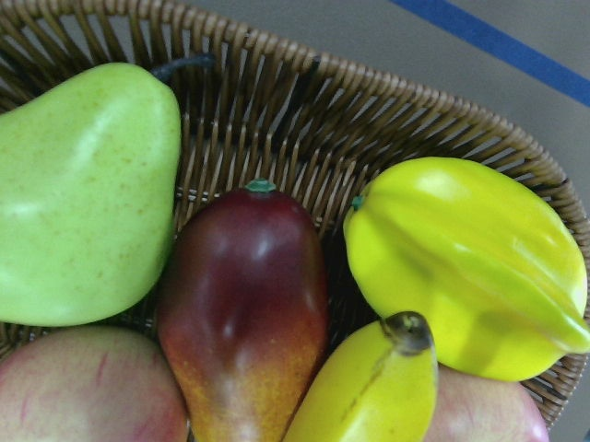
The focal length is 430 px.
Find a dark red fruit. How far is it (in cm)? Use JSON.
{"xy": [244, 295], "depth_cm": 14.0}
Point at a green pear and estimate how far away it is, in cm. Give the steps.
Position in the image: (83, 193)
Endpoints: (90, 69), (90, 322)
Span in the image = 322 − 69 = 253 px
True span ≈ 7.7 cm
Distance from the camera = focal length × true span / span in the image = 430 × 7.7 / 253 = 13.1 cm
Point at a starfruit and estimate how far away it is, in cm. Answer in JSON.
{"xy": [461, 267], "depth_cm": 13.9}
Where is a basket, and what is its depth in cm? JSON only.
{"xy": [277, 120], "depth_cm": 17.0}
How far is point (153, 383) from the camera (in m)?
0.153
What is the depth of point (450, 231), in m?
0.140
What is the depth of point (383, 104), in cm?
14.9
